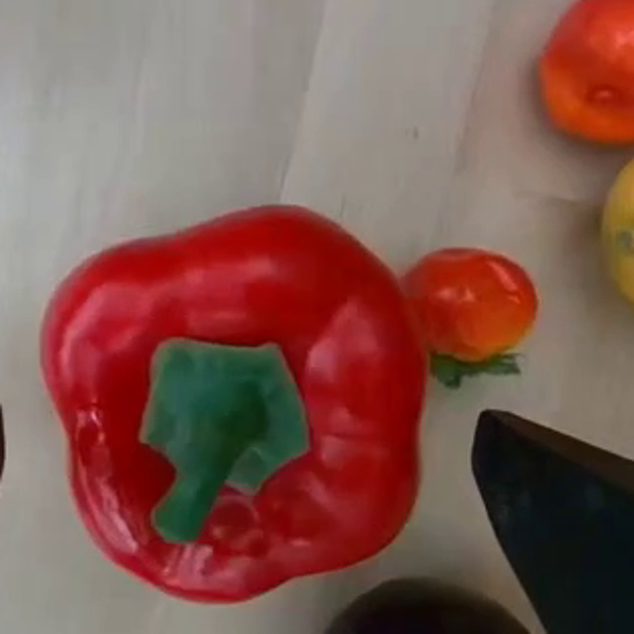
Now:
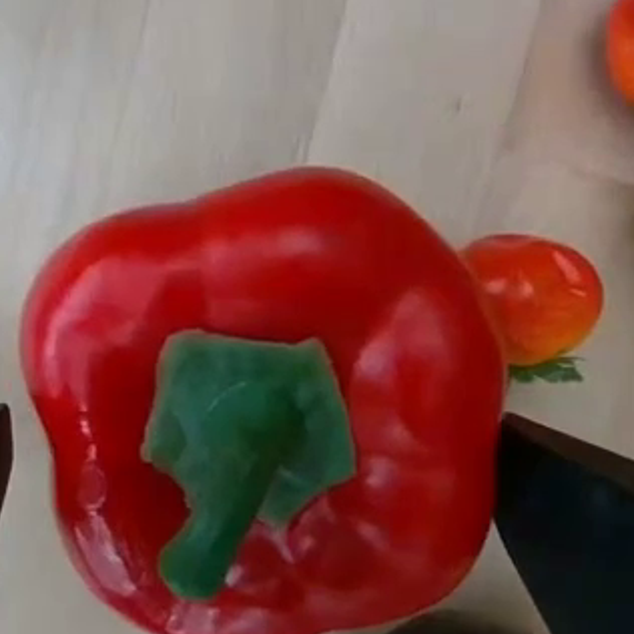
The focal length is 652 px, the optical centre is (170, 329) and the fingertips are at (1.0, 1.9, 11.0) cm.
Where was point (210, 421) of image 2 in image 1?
[192, 410]
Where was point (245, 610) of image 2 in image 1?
[226, 562]
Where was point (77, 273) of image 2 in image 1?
[85, 294]
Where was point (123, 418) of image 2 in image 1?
[124, 409]
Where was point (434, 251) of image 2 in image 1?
[372, 273]
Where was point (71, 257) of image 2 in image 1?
[80, 281]
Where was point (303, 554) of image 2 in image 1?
[270, 514]
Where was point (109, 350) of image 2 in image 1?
[112, 355]
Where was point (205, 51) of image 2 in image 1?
[193, 91]
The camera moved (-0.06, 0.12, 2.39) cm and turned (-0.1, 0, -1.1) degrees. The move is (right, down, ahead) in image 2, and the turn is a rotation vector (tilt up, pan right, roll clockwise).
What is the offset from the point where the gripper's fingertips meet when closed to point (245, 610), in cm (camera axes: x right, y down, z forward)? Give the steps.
Match in image 1: (226, 562)
Lens distortion: small
With the camera's turn undone = (226, 562) rotated by (0.1, 0, 1.1) degrees = (221, 562)
Shift in y = 562 - 610 = -48 px
Pixels from centre = 562 - 329 = 233 px
Depth = (focal length * move down - pixels from centre * move ahead) / shift = (652 * 0.12 - 233 * 2.39) / (-48) = (78.24 - 556.87) / (-48) = -478.63 / (-48) = 10.0 cm
Right of the camera = (x - centre x) * depth / focal length = (245 - 170) * 10.0 / 652 = 1.2 cm
Down from the camera = (y - centre y) * depth / focal length = (610 - 329) * 10.0 / 652 = 4.3 cm
From the fingertips = (right, down, depth) - fingertips = (1.2, 4.3, 10.0) - (1.0, 1.9, 11.0) = (0.2, 2.4, -1.0) cm
Between the fingers? no
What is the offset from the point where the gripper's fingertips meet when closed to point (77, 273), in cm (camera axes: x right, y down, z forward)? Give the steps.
Match in image 1: (85, 294)
Lens distortion: small
With the camera's turn undone = (85, 294) rotated by (0.1, 0, 1.1) degrees = (86, 291)
Shift in y = 291 - 273 = 18 px
Pixels from centre = 291 - 329 = -38 px
Depth = (focal length * move down - pixels from centre * move ahead) / shift = (652 * 0.12 - (-38) * 2.39) / 18 = (78.24 - (-90.82)) / 18 = 169.06 / 18 = 9.4 cm
Right of the camera = (x - centre x) * depth / focal length = (77 - 170) * 9.4 / 652 = -1.3 cm
Down from the camera = (y - centre y) * depth / focal length = (273 - 329) * 9.4 / 652 = -0.8 cm
From the fingertips = (right, down, depth) - fingertips = (-1.3, -0.8, 9.4) - (1.0, 1.9, 11.0) = (-2.3, -2.7, -1.6) cm
Between the fingers? no
